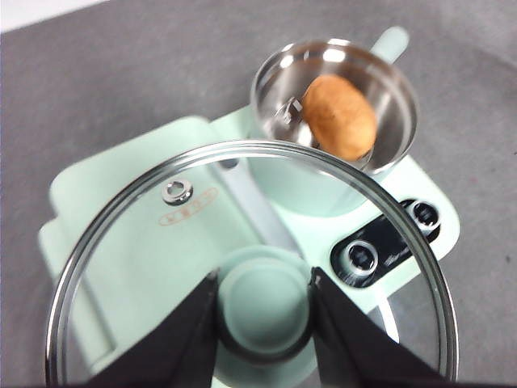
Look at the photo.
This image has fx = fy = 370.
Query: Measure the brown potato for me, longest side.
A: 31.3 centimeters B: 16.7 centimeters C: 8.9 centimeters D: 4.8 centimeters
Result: C
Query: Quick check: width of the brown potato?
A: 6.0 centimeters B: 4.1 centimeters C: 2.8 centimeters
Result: A
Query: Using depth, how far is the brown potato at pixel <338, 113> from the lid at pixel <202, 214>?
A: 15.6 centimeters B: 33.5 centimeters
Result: A
